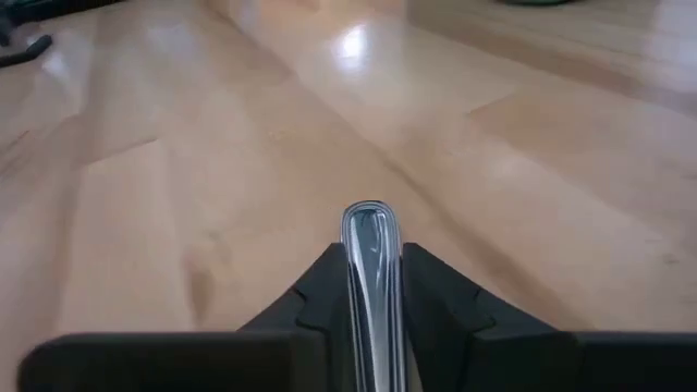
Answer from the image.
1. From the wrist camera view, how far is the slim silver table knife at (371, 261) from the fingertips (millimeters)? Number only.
14
